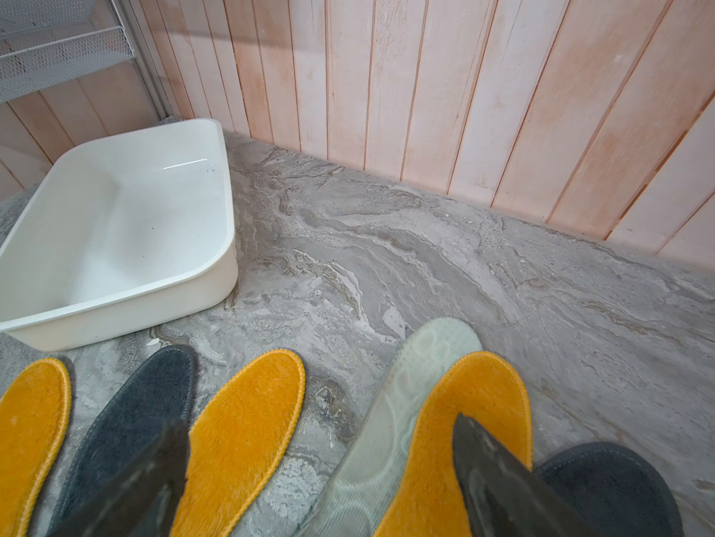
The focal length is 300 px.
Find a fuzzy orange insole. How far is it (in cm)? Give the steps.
Location: (242, 429)
Edge pixels: (193, 425), (276, 466)
Size in the image = √((276 − 193)² + (466 − 425)²) = 93 px
Physical size ≈ 7.7 cm
Distance from the camera = focal length × physical size ÷ size in the image = 300 × 7.7 ÷ 93 = 24.8 cm
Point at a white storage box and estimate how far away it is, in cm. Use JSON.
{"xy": [114, 258], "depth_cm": 39.8}
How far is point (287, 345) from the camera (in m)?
0.307
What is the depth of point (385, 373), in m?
0.265
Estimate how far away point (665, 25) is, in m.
0.271
